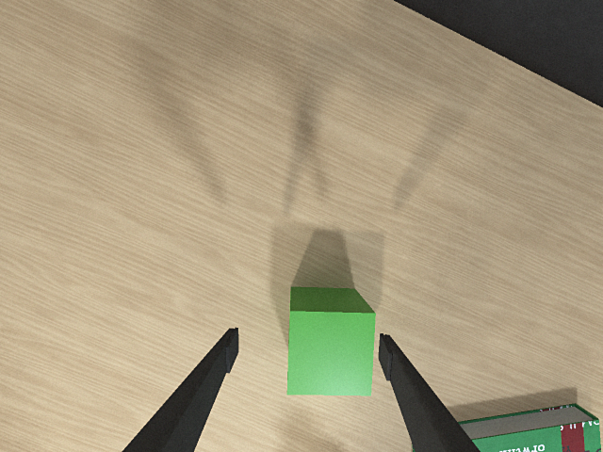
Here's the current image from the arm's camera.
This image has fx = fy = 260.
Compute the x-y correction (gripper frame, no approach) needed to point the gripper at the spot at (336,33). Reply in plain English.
For the TCP to aim directly at the spot at (336,33), the required in-plane correction is 0.021 metres to the right and 0.203 metres up.
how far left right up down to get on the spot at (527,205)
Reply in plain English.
The in-plane displacement between the gripper axis and the spot at (527,205) amounts to 0.187 metres to the right and 0.064 metres up.
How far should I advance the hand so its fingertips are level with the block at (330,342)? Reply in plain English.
In the pointing direction, the distance still to close between the jaws and the block at (330,342) is 0.028 metres.
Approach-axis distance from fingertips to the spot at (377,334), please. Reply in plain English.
Ignoring sideways offset, the spot at (377,334) is ahead of the fingertips along the gripper's axis by 0.084 metres.
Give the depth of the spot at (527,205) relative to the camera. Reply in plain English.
Measured from the camera, the spot at (527,205) is 0.226 metres away.
